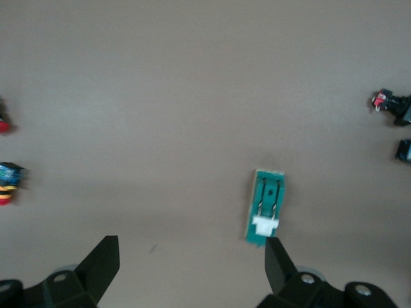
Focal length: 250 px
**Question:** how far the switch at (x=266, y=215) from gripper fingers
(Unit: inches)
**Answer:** about 10 inches

